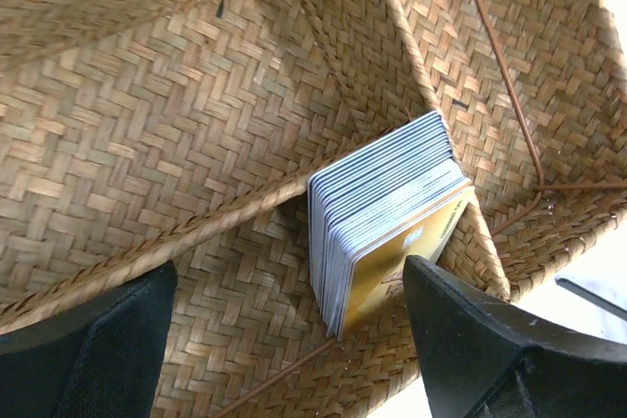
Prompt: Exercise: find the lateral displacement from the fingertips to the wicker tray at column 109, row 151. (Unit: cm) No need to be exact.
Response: 7 centimetres left.

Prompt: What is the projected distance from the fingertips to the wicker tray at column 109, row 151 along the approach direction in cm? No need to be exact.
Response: Approximately 3 centimetres.

